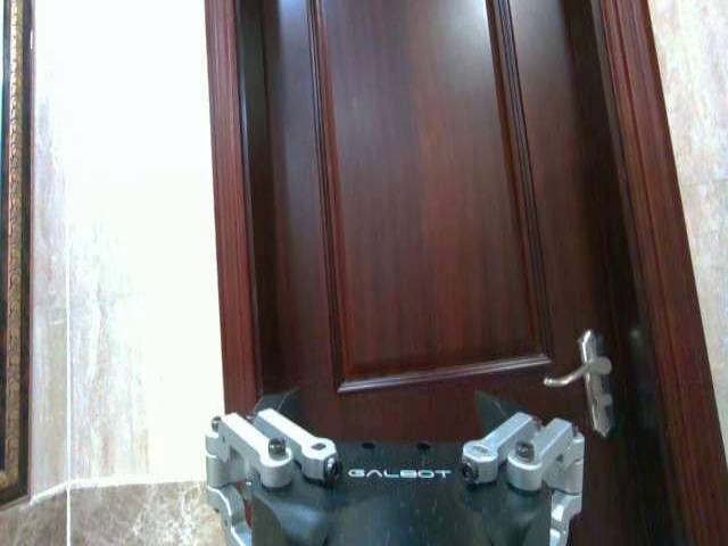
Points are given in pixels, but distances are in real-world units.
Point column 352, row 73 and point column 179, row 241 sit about 48.9 cm from each other.
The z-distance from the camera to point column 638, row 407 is 65.0 cm.
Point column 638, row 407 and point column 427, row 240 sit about 44.8 cm from each other.
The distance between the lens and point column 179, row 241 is 81.0 cm.
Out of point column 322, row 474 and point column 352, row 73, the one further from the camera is point column 352, row 73.
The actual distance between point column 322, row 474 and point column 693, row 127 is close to 79.1 cm.
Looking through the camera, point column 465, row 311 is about 77.5 cm away.
